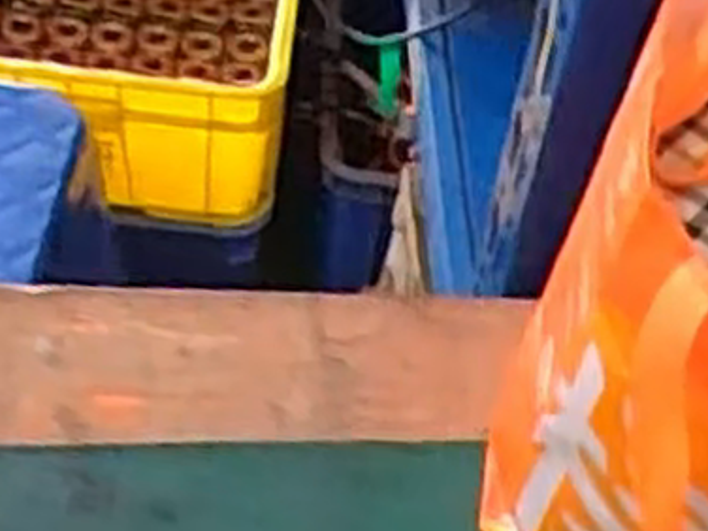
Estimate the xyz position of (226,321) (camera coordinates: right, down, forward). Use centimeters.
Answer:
(-7.0, 3.0, 80.6)

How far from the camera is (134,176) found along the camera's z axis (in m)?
1.50

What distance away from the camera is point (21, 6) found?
5.553ft

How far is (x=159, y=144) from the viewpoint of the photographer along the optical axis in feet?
4.82

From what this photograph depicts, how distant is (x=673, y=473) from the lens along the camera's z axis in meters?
0.58

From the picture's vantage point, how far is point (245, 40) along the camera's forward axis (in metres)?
1.70

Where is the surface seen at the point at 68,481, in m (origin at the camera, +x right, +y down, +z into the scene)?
(-0.140, 0.106, 0.723)

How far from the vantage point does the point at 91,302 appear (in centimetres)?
80.6

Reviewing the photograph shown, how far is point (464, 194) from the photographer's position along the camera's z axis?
4.280 ft

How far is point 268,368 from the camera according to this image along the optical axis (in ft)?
2.59

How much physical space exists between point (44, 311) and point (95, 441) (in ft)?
0.29

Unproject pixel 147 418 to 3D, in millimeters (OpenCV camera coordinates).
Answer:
(-106, 79, 757)

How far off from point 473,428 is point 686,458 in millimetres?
213

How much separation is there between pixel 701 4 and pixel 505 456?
0.814ft

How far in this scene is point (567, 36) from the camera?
2.601ft
